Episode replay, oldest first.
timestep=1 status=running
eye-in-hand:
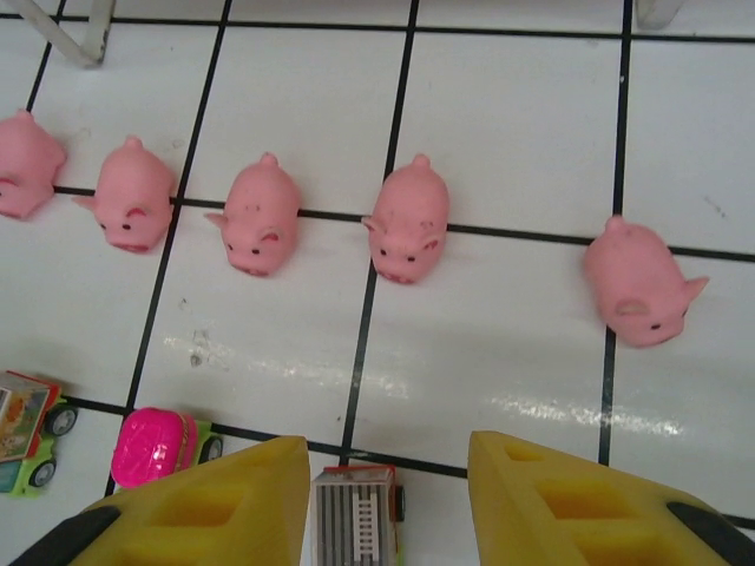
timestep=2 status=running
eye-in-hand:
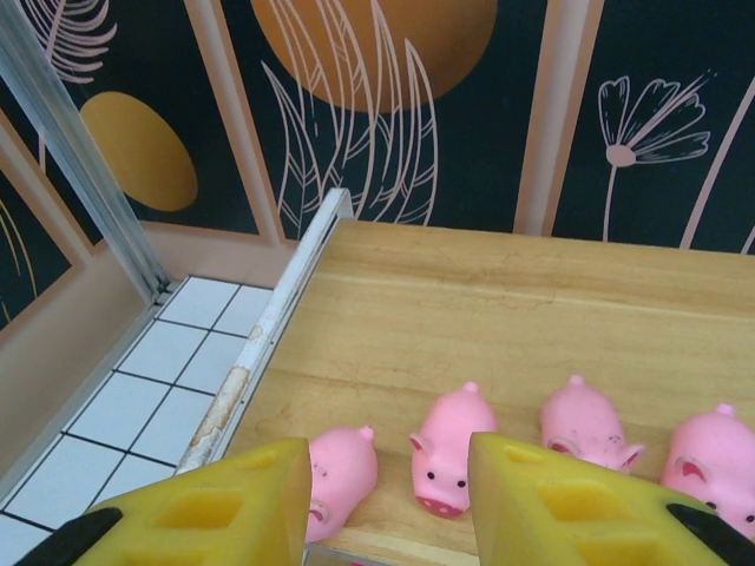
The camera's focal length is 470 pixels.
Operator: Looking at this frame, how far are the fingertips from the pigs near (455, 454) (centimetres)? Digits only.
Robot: 8.5
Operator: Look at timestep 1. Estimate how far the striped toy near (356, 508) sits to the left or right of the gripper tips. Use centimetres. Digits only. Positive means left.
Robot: +0.9
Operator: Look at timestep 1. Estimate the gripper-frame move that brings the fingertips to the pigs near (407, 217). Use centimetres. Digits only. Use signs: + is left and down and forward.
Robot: [-0.9, -1.6, +10.6]
